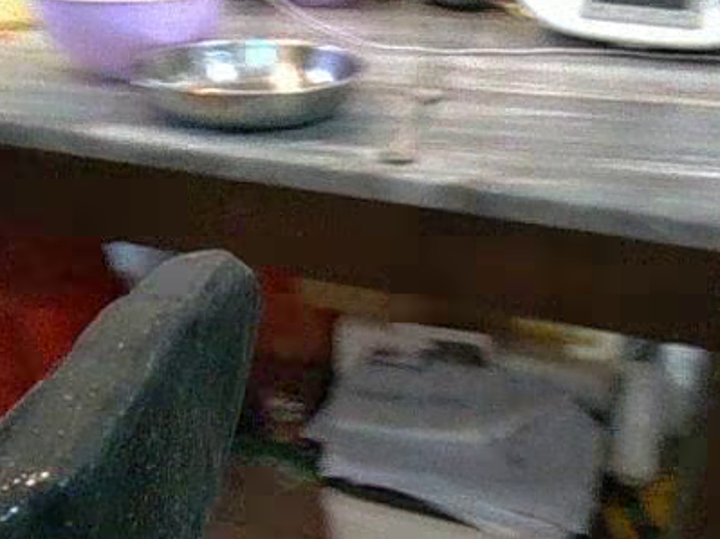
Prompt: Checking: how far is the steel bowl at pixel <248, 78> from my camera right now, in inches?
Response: 22.0 in.

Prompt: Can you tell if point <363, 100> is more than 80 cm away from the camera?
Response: No.

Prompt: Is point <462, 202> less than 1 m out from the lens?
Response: Yes.

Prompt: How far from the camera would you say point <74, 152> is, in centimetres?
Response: 49.1 cm.

